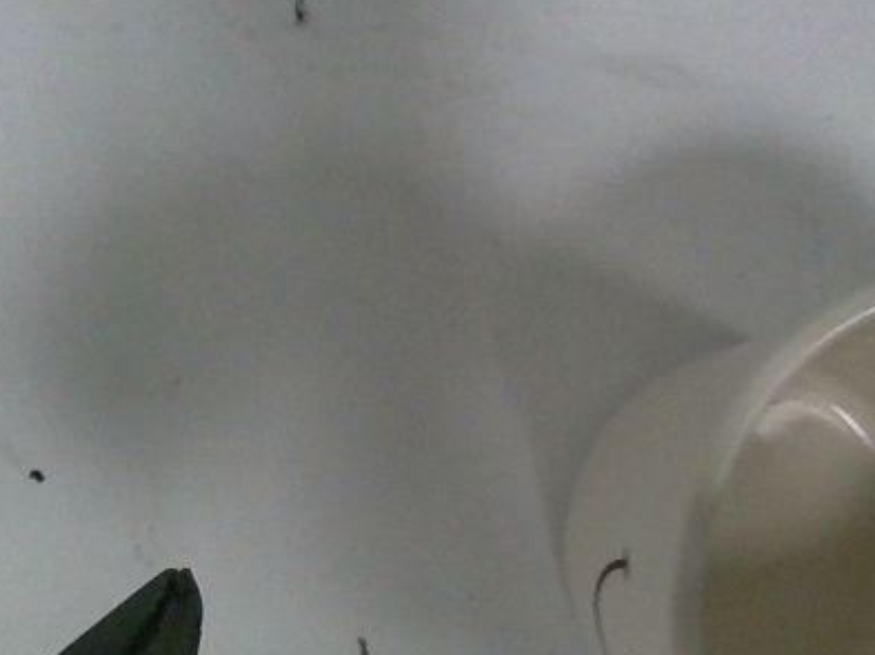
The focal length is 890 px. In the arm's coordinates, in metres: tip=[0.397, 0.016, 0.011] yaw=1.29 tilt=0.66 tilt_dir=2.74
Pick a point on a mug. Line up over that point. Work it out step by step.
Mug: at (862, 580)
Spot straight below the gripper: (457, 542)
Error right in the image: about 0.092 m
Error up in the image: about -0.007 m
Image right, in the arm's axes = (cos(yaw), sin(yaw)) = (cos(1.29), sin(1.29)) = (0.277, 0.961)
Image up, in the arm's axes = (-sin(yaw), cos(yaw)) = (-0.961, 0.277)
Move = error right * image right + error up * image up = 0.092 * (0.277, 0.961) + (-0.007) * (-0.961, 0.277) = (0.032, 0.086) m
Goal = tip + move = (0.397, 0.016) + (0.032, 0.086) = (0.429, 0.102) m
Length of the move = sqrt(0.032^2 + 0.086^2) = 0.092 m
Lined up before moving (within 0.02 m)? 0.092 >= 0.02, so no
